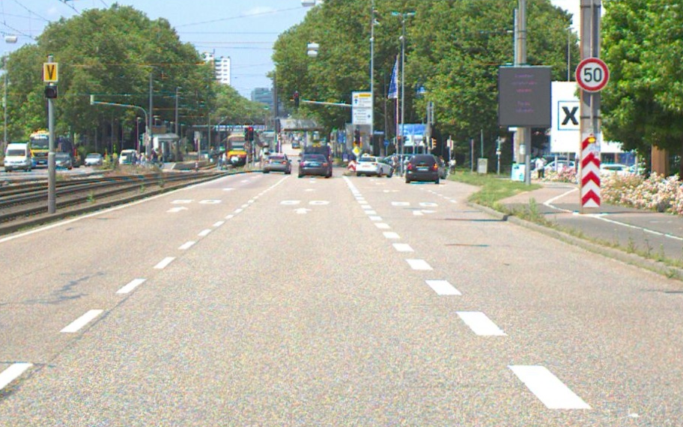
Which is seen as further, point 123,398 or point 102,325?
point 102,325

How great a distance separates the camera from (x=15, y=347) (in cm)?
1737

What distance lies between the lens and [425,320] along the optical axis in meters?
20.6

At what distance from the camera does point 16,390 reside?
14586mm

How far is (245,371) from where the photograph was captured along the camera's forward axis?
15.9 meters

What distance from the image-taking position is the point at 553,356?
17.4 metres

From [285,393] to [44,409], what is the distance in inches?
62.5

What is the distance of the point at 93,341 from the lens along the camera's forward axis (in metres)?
18.3

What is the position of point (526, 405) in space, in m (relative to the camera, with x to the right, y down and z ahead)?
(1.02, 1.05, 14.18)

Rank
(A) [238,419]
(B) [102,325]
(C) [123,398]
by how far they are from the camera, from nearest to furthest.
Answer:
(A) [238,419] < (C) [123,398] < (B) [102,325]

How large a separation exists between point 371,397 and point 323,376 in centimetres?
131

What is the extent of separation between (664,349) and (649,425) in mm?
5182

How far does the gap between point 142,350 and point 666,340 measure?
415 cm

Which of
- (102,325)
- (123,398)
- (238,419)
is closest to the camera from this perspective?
(238,419)

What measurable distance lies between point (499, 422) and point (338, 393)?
165 cm

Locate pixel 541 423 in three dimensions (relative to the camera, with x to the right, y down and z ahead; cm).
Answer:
(102, 107, 1312)

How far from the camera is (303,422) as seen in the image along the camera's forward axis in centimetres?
1305

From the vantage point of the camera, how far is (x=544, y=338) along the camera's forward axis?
19.4 metres

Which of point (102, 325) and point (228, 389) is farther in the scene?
point (102, 325)

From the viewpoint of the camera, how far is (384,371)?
16130mm

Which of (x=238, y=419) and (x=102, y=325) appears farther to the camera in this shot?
(x=102, y=325)

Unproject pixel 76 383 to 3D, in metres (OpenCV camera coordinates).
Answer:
(-1.56, 0.99, 15.11)

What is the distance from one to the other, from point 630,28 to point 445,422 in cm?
5260
